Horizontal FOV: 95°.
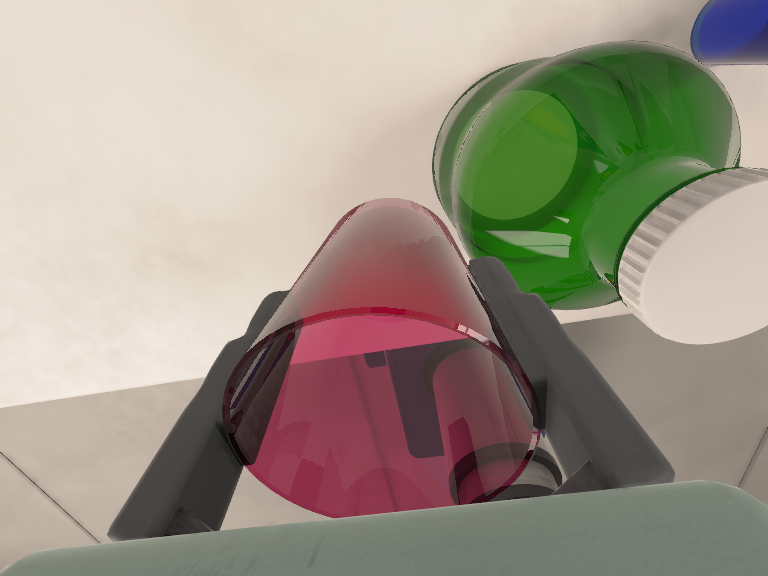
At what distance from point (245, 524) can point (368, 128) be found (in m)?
1.672

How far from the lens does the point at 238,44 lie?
313 millimetres

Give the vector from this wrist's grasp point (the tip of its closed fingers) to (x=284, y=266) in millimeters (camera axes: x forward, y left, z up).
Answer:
(283, 118, 25)

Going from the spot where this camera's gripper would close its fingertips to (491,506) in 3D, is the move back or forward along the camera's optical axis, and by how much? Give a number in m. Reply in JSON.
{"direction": "back", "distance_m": 0.097}

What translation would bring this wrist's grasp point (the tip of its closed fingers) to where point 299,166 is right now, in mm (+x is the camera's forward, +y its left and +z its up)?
(228, 87, 125)

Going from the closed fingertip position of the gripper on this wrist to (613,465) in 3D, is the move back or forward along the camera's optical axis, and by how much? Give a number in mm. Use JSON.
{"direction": "back", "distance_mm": 82}

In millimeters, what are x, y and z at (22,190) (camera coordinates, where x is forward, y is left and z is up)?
(374, 386, 104)

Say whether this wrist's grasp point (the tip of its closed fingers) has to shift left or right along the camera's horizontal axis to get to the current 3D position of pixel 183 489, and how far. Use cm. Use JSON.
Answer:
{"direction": "left", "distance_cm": 3.6}

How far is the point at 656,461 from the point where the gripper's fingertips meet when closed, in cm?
9.6

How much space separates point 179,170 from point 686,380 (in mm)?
1393

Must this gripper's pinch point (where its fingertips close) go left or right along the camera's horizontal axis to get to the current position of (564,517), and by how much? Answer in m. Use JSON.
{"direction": "right", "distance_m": 0.019}

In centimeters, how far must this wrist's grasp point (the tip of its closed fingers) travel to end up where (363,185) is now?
26.2

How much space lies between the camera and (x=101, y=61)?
319 mm

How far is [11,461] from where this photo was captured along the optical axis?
1.247 meters

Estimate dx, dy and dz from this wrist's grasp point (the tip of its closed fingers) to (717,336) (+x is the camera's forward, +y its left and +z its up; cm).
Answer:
(1.2, -14.1, -2.1)

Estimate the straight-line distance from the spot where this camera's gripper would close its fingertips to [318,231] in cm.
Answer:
28.0

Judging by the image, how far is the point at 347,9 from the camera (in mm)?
301

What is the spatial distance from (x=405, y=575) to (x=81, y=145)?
0.475m

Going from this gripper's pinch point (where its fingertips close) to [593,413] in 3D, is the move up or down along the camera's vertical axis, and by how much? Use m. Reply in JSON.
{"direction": "down", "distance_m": 0.022}

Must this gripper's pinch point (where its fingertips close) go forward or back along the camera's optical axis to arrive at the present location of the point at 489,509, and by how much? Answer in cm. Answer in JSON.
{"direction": "back", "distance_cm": 9.7}
